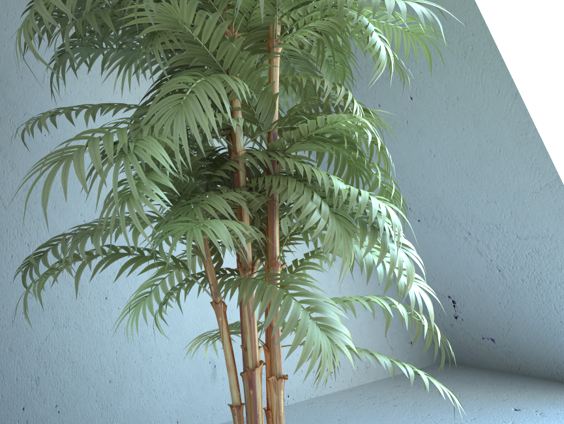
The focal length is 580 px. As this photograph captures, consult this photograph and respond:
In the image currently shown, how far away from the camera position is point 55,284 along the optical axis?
206 cm

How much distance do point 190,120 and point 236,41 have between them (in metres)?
0.25

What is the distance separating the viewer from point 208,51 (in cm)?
116

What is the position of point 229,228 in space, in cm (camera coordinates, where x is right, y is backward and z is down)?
(-10, -113, 3)

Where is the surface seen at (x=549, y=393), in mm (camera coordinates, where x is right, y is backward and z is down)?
(1160, -2480, 784)

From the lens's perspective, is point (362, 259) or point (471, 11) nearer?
point (362, 259)

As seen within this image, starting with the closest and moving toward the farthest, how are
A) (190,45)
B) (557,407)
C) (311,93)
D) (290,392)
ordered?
(190,45) < (311,93) < (557,407) < (290,392)

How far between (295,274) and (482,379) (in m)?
1.85

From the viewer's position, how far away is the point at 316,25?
50.1 inches

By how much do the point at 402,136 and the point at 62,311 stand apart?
1.44m

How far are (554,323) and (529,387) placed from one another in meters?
0.36

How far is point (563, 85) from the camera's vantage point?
6.53 ft

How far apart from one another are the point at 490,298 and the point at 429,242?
0.37 metres

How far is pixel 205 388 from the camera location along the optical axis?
2.36 metres

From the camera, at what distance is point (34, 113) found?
2061mm

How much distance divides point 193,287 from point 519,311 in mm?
1419

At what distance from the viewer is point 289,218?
121 centimetres

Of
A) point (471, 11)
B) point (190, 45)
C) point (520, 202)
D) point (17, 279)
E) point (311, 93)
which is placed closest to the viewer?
point (190, 45)

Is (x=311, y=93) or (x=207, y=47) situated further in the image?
(x=311, y=93)

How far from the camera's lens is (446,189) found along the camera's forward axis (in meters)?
2.33

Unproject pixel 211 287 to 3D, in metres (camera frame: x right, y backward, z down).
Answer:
(-0.16, -1.28, 0.17)

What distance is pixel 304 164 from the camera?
115 centimetres
